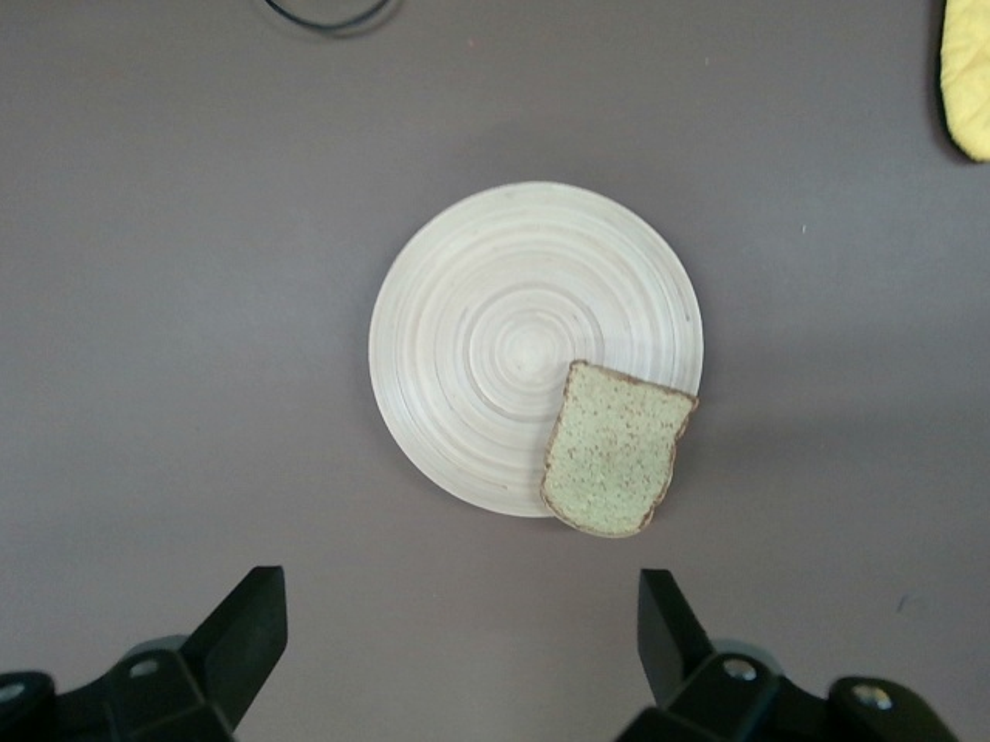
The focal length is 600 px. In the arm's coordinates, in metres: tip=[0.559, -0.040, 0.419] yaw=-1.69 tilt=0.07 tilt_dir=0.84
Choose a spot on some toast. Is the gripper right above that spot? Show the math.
Toast: at (619, 449)
Going straight down, the gripper lands at: (514, 420)
Offset right in the picture ≈ 0.095 m
Offset up in the picture ≈ -0.022 m
Picture right, in the arm's axes = (cos(yaw), sin(yaw)) = (cos(-1.69), sin(-1.69)) = (-0.119, -0.993)
Picture up, in the arm's axes = (-sin(yaw), cos(yaw)) = (0.993, -0.119)
Move = offset right × picture right + offset up × picture up = 0.095 × (-0.119, -0.993) + (-0.022) × (0.993, -0.119) = (-0.033, -0.092) m
Target = tip + move = (0.559, -0.040) + (-0.033, -0.092) = (0.526, -0.132) m
Distance to move = √((-0.033)² + (-0.092)²) = 0.098 m
Lined up (within 0.02 m)? 0.098 ≥ 0.02, so no
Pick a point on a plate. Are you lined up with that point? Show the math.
Plate: at (511, 333)
Going straight down, the gripper lands at: (514, 420)
Offset right in the picture ≈ -0.001 m
Offset up in the picture ≈ 0.084 m
Picture right, in the arm's axes = (cos(yaw), sin(yaw)) = (cos(-1.69), sin(-1.69)) = (-0.119, -0.993)
Picture up, in the arm's axes = (-sin(yaw), cos(yaw)) = (0.993, -0.119)
Move = offset right × picture right + offset up × picture up = -0.001 × (-0.119, -0.993) + 0.084 × (0.993, -0.119) = (0.084, -0.009) m
Target = tip + move = (0.559, -0.040) + (0.084, -0.009) = (0.643, -0.049) m
Distance to move = √(0.084² + (-0.009)²) = 0.084 m
Lined up (within 0.02 m)? 0.084 ≥ 0.02, so no
